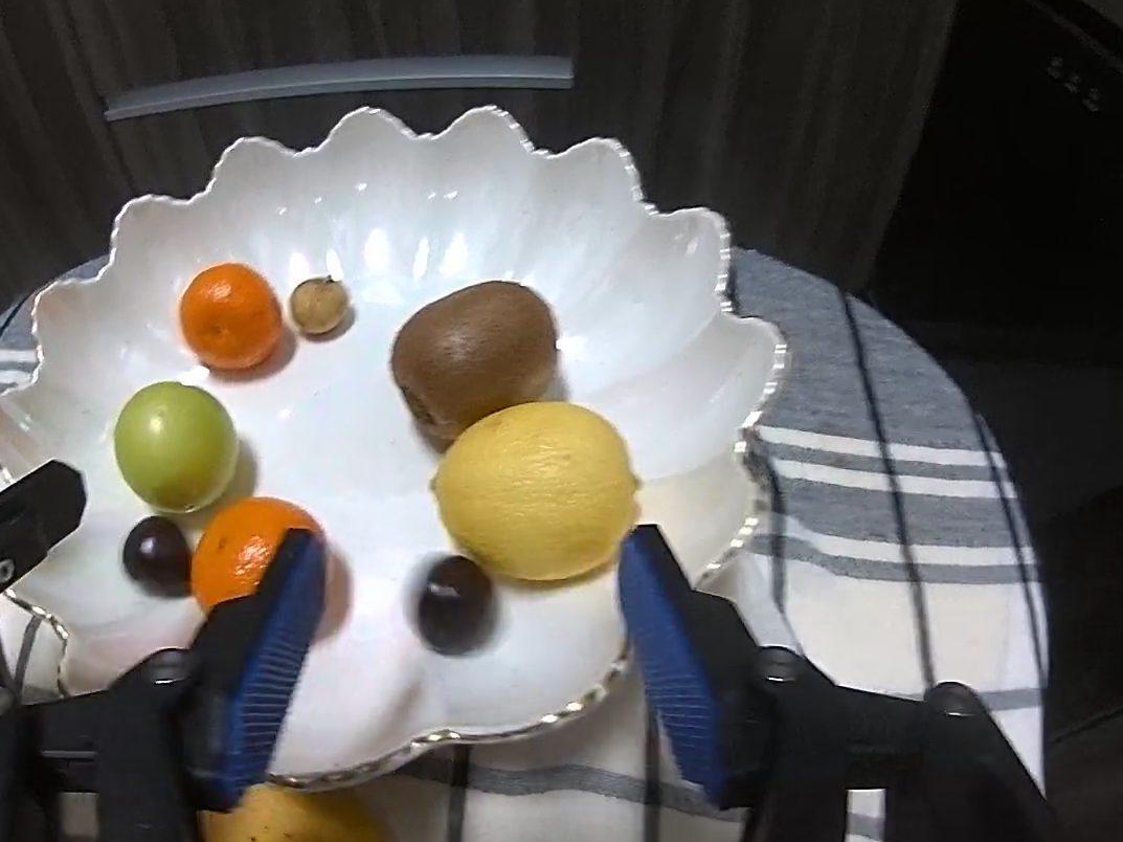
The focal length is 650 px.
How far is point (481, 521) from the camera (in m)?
0.183
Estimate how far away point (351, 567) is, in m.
0.217
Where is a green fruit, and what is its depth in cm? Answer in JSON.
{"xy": [173, 441], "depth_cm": 20.3}
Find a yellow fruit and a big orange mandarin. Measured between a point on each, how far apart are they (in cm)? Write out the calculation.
Yellow fruit: pixel (539, 488), depth ≈ 17.6 cm
Big orange mandarin: pixel (237, 549), depth ≈ 17.9 cm
Gap across the image ≈ 9.1 cm
Depth gap = 17.9 - 17.6 = 0.3 cm
Straight-line distance = √(gap across the image² + depth gap²) = √(9.1² + 0.3²) = 9.1 cm
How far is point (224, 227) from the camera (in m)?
0.290
